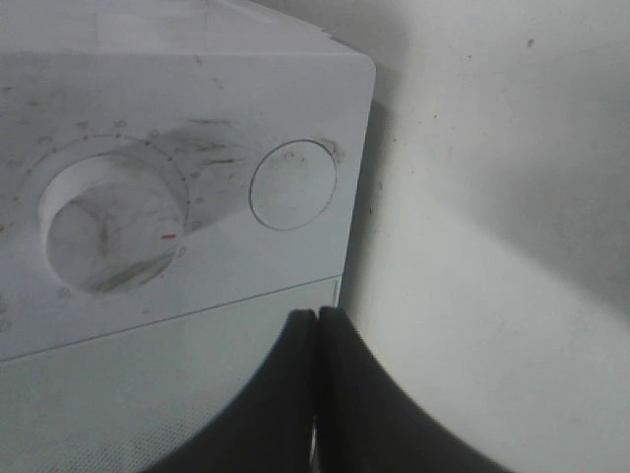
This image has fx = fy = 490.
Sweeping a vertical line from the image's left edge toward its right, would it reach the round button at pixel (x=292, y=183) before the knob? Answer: no
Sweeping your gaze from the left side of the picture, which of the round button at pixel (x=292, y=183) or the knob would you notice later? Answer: the round button
